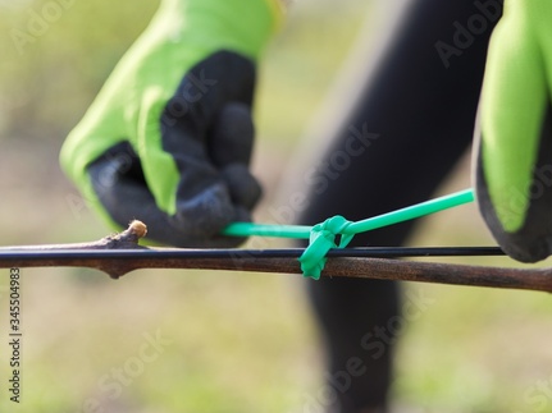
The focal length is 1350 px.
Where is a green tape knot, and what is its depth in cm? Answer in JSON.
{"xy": [323, 244], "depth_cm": 51.9}
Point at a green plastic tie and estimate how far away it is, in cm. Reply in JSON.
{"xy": [342, 228], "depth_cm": 52.7}
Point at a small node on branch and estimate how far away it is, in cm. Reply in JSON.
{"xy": [126, 238], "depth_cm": 51.5}
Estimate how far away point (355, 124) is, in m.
0.740
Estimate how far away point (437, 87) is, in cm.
72.4
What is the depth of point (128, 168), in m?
0.619
